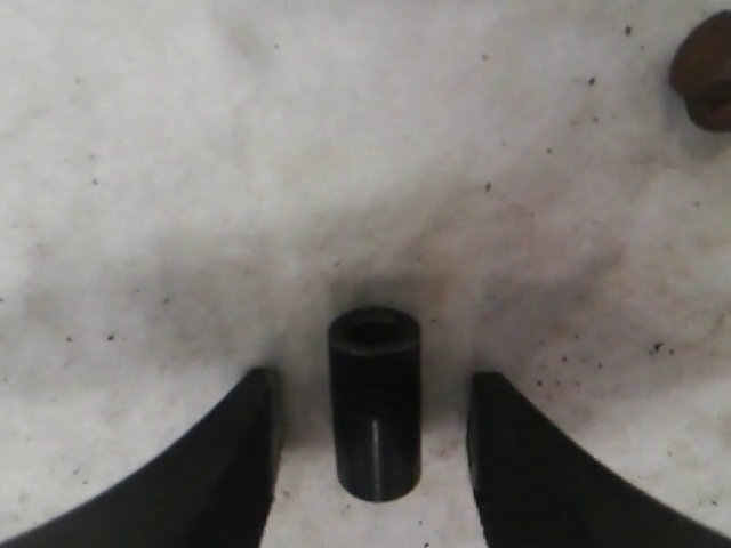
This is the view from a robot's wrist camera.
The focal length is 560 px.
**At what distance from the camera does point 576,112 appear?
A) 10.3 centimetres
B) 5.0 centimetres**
A

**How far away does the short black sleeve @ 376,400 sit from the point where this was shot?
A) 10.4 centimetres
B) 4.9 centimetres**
A

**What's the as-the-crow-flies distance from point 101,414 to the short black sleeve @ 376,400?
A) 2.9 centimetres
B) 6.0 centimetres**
B

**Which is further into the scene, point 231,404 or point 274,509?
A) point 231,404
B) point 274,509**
B

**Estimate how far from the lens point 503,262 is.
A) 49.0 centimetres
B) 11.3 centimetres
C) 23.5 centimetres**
B

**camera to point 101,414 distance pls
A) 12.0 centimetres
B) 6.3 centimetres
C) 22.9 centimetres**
A

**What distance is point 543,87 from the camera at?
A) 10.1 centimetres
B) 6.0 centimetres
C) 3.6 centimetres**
A

